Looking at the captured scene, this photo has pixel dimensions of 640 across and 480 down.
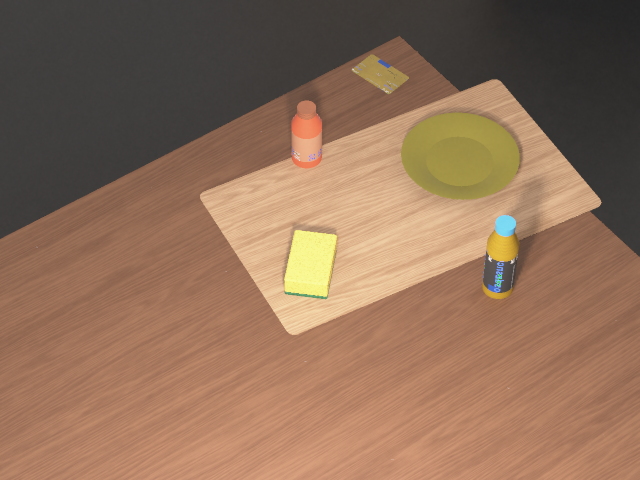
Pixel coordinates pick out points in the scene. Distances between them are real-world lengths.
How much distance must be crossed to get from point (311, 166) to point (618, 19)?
166.7 centimetres

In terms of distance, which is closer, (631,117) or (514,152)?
(514,152)

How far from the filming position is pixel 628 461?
2.542 metres

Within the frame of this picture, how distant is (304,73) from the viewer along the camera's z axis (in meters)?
4.214

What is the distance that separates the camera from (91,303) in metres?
2.722

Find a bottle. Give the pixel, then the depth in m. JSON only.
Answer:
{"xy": [306, 136], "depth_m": 2.843}

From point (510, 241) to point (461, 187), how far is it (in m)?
0.248

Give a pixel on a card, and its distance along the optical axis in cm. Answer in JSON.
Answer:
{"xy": [380, 74], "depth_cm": 303.9}

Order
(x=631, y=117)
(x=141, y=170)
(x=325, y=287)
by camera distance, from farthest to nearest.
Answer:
1. (x=631, y=117)
2. (x=141, y=170)
3. (x=325, y=287)

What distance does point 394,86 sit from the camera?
9.911ft

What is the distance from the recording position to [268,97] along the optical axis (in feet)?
13.656

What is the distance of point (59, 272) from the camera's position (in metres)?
2.760

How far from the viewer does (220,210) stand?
9.322 feet

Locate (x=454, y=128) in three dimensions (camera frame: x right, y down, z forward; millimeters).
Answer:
(221, -183, 2945)

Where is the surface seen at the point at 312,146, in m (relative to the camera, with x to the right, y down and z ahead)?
(-0.012, -0.149, 2.863)

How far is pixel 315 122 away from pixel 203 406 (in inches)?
20.26

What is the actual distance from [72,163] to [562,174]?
4.852ft

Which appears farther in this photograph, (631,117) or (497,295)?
(631,117)

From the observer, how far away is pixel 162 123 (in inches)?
161.72
